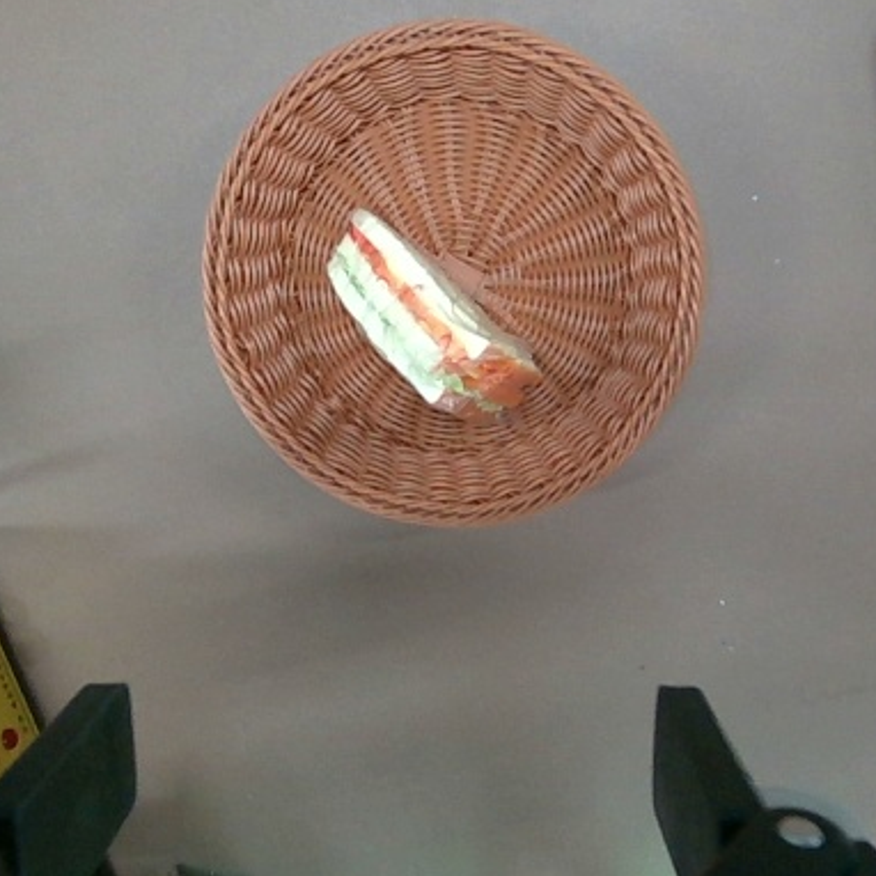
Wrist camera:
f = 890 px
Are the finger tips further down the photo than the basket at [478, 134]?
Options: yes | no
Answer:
yes
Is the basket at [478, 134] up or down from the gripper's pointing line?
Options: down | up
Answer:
up
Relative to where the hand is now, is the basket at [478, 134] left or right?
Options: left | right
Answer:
right
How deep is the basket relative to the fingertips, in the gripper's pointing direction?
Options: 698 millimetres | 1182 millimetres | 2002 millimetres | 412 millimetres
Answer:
412 millimetres
